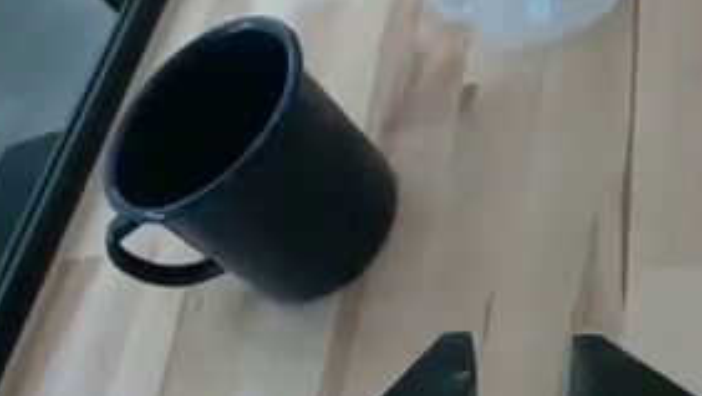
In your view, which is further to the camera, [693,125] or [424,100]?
[424,100]

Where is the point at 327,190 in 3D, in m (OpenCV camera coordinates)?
(-0.009, -0.003, 0.338)

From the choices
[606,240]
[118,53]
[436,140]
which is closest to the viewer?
[606,240]

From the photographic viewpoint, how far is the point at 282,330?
37.5 centimetres

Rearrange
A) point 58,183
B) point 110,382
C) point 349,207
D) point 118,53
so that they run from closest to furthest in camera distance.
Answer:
point 349,207 < point 110,382 < point 58,183 < point 118,53

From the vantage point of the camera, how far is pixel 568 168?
33.3cm

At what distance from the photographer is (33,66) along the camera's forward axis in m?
2.731

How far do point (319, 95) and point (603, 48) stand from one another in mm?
131

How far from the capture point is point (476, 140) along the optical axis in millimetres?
370

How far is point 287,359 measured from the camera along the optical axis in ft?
1.193

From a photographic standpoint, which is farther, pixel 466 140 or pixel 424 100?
pixel 424 100

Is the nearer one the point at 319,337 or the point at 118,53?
the point at 319,337

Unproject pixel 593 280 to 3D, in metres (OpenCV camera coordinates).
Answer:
(0.092, 0.031, 0.297)

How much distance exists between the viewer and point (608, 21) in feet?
1.194

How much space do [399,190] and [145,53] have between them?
0.284 m

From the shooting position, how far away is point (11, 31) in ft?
9.813

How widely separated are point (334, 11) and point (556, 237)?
0.236m

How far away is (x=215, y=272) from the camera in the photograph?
39.9cm

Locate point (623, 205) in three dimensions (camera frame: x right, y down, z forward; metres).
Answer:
(0.108, 0.003, 0.307)

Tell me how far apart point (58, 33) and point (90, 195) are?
2430mm

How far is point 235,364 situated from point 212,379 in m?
0.013

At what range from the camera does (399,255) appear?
35.9cm

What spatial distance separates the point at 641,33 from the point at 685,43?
0.023 metres
